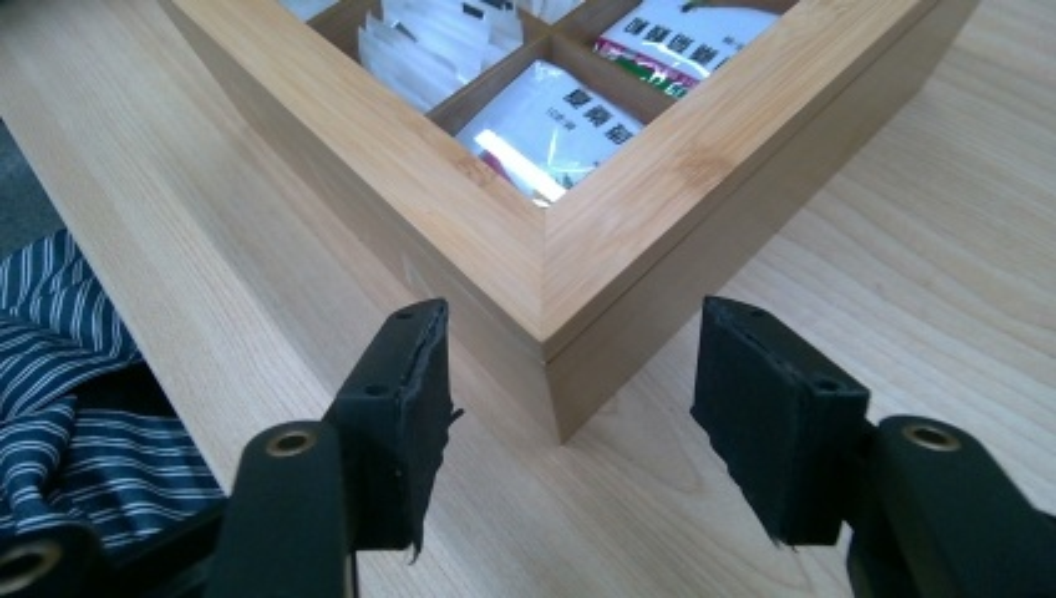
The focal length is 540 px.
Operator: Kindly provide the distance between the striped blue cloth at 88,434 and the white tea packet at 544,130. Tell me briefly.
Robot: Around 0.255 m, point to point.
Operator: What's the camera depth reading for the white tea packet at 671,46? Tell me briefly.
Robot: That's 0.171 m.
